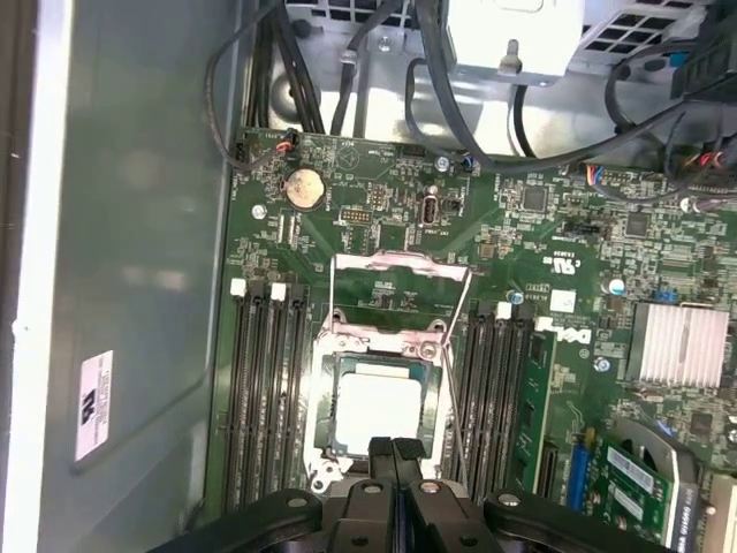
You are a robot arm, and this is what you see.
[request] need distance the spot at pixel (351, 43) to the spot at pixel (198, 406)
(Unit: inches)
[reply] approx. 8.4 inches
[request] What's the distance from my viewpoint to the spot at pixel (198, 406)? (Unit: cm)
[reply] approx. 23.7 centimetres
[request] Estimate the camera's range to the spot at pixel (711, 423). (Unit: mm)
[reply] approx. 257 millimetres
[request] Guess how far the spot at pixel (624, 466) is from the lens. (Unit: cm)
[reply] approx. 21.4 centimetres
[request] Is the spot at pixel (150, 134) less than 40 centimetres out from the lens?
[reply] yes
